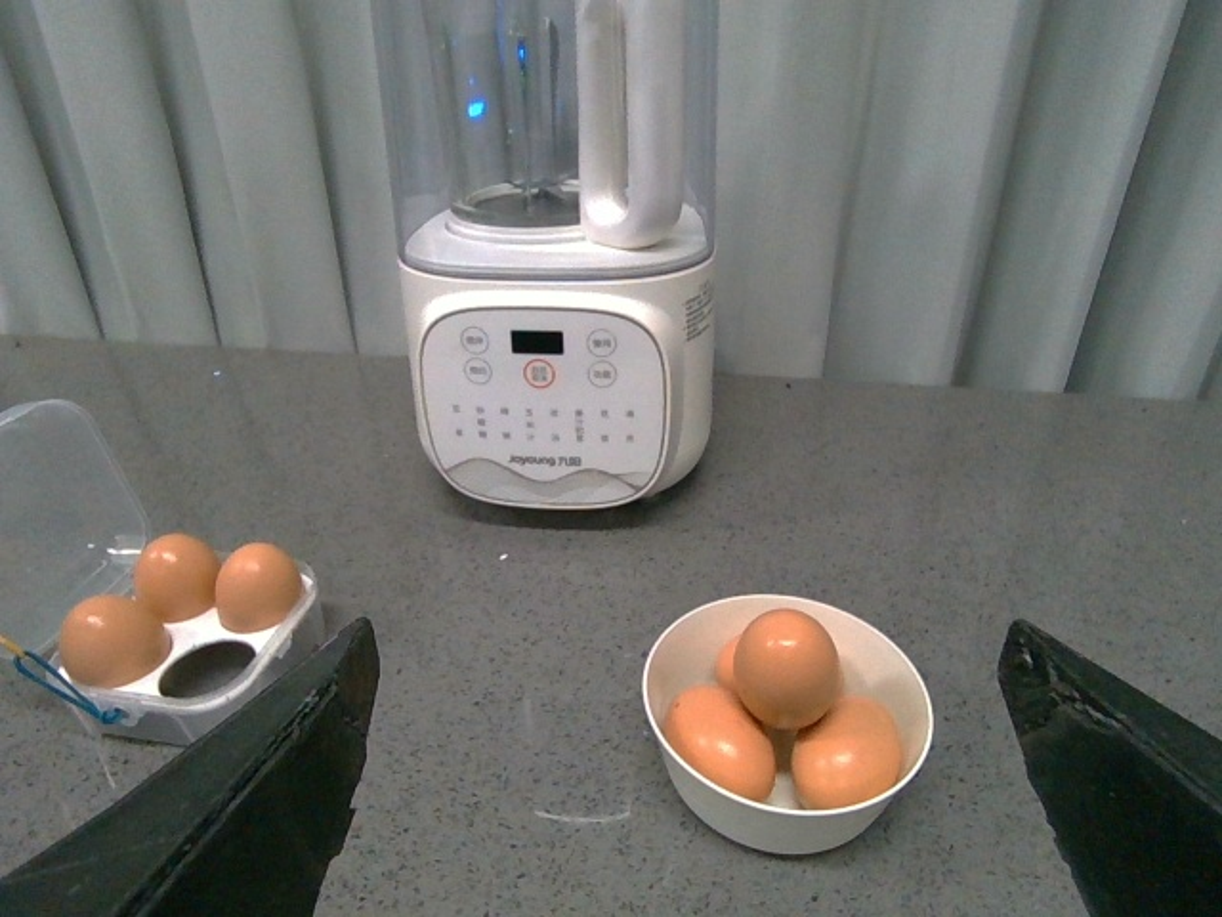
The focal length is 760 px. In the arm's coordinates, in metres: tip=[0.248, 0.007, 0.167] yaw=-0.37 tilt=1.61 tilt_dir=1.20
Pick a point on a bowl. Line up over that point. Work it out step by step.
Bowl: at (776, 824)
Going straight down, the gripper lands: below the image
Error right in the image ≈ 0.050 m
Error up in the image ≈ 0.114 m
Image right, in the arm's axes = (cos(yaw), sin(yaw)) = (cos(-0.37), sin(-0.37)) = (0.932, -0.362)
Image up, in the arm's axes = (-sin(yaw), cos(yaw)) = (0.362, 0.932)
Move = error right × image right + error up × image up = 0.050 × (0.932, -0.362) + 0.114 × (0.362, 0.932) = (0.088, 0.088) m
Target = tip + move = (0.248, 0.007) + (0.088, 0.088) = (0.336, 0.095) m
Length of the move = √(0.088² + 0.088²) = 0.124 m
Lined up to begin with (within 0.02 m)? 0.124 ≥ 0.02, so no
